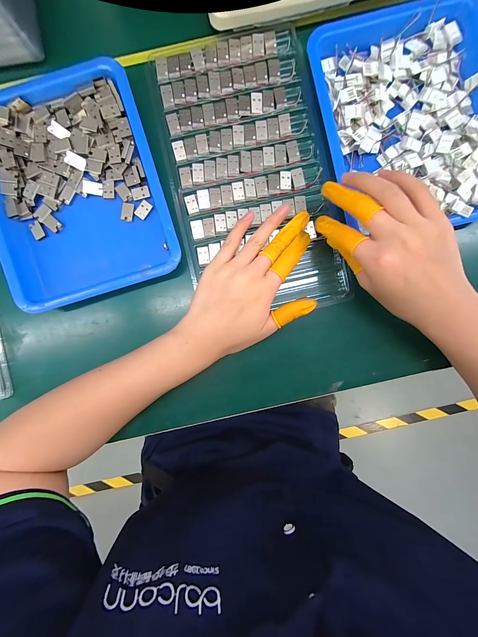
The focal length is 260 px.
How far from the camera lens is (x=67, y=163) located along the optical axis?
0.850 ft

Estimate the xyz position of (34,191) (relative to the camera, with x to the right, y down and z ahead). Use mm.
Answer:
(-211, -131, 265)

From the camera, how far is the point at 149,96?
272mm

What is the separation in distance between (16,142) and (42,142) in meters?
0.03

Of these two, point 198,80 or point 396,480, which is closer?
point 198,80

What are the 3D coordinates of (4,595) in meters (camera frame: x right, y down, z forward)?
(-0.134, 0.159, 0.147)

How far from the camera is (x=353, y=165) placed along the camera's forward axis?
27.1cm

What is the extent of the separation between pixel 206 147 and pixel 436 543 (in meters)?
0.42

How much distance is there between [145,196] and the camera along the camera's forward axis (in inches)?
10.62

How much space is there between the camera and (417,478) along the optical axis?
1045mm

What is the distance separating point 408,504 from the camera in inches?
42.01

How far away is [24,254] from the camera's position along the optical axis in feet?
0.87

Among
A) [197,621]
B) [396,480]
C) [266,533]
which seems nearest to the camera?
[197,621]

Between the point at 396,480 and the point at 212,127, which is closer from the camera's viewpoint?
the point at 212,127

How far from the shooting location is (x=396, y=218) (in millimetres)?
200

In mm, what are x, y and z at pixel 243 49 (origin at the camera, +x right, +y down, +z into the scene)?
(4, -277, 263)

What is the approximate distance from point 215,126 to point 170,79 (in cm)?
6.6

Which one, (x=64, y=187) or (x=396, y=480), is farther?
(x=396, y=480)

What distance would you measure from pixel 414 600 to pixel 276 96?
43.5 centimetres

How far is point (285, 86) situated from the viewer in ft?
0.87

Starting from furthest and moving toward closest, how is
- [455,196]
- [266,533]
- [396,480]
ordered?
1. [396,480]
2. [455,196]
3. [266,533]

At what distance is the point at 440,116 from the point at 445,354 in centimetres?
24.2
